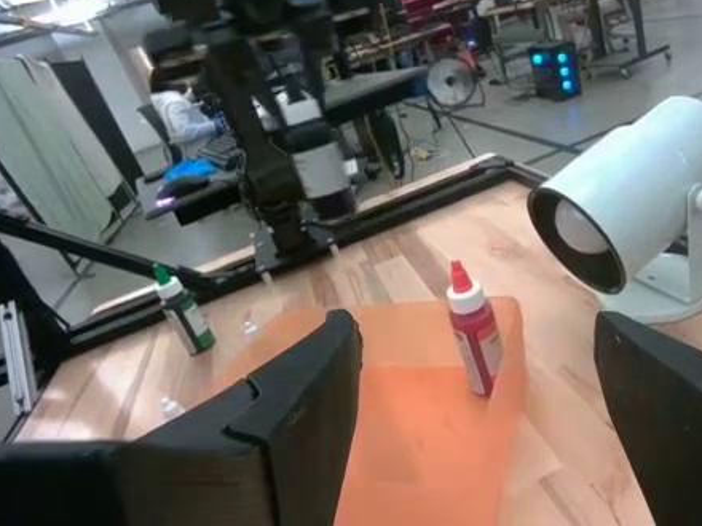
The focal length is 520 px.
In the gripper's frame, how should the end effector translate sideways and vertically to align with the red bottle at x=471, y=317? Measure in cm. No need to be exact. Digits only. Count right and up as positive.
2, -14
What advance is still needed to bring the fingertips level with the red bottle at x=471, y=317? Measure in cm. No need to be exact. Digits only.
25
